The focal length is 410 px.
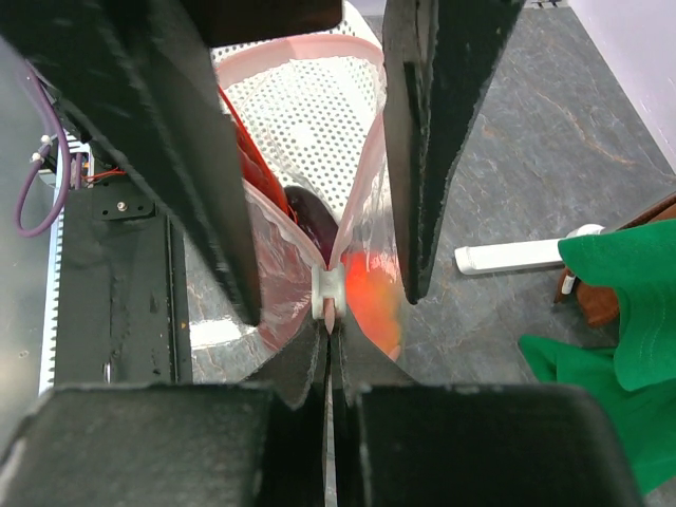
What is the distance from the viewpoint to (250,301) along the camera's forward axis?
0.348 feet

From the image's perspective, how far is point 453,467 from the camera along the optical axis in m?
0.030

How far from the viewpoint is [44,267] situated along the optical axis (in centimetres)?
46.1

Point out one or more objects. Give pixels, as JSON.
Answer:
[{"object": "pink zipper", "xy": [306, 44]}]

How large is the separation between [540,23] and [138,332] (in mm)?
802

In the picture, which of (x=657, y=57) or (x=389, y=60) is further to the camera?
(x=657, y=57)

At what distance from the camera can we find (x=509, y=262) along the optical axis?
496 millimetres

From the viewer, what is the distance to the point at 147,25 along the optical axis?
66 mm

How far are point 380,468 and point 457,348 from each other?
46.6 cm

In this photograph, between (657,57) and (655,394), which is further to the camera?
(657,57)

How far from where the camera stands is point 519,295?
50.1cm

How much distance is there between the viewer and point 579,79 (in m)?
0.669

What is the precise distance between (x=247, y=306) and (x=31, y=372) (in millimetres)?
435

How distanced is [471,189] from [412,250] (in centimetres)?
49.5

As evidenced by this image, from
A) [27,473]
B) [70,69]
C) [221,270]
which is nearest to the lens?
[27,473]

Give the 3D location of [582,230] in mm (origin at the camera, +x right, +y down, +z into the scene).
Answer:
(312, -30, 518)

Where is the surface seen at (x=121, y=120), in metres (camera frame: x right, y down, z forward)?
(-0.037, -0.023, 0.070)

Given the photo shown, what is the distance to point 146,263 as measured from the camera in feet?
1.553
